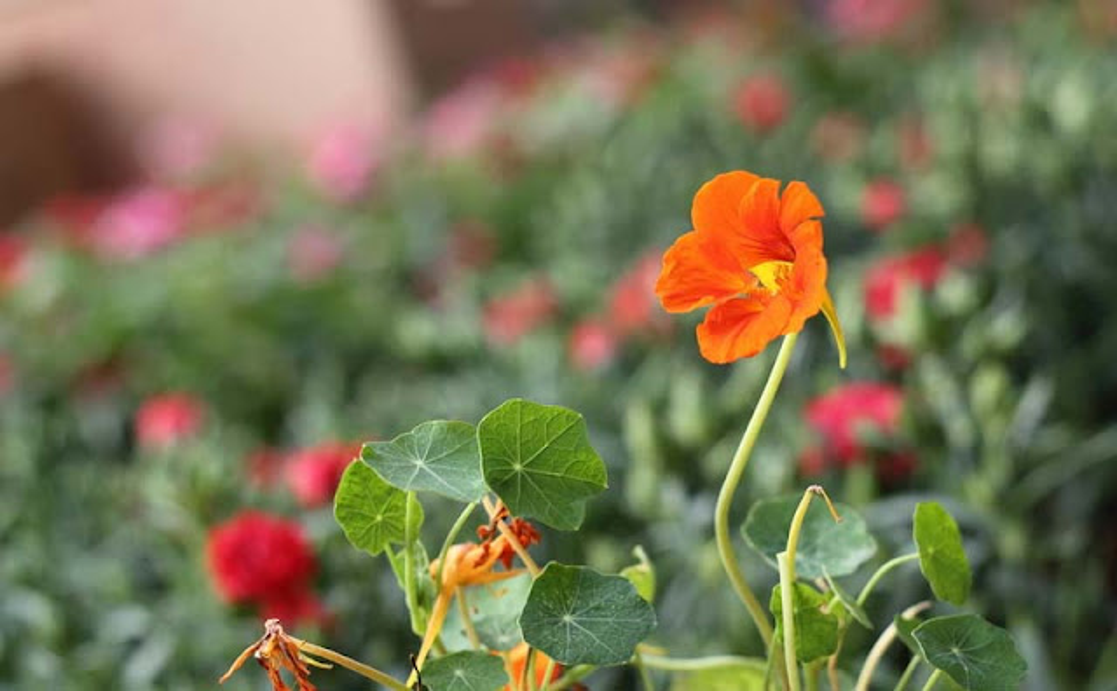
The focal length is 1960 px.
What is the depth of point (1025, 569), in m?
0.93
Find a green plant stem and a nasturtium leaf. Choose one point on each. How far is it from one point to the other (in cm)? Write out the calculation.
Green plant stem: at (732, 491), depth: about 54.0 cm
Nasturtium leaf: at (585, 616), depth: about 54.3 cm
Difference across the image: about 5.3 cm
Depth difference = 54.3 - 54.0 = 0.3 cm
Total distance = sqrt(difference across the image^2 + depth difference^2) = sqrt(5.3^2 + 0.3^2) = 5.3 cm
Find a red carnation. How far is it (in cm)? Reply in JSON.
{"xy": [259, 559], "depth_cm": 88.3}
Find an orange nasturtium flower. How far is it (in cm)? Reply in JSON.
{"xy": [749, 266], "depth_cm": 54.3}
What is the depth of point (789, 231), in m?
0.53
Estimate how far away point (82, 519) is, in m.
1.23
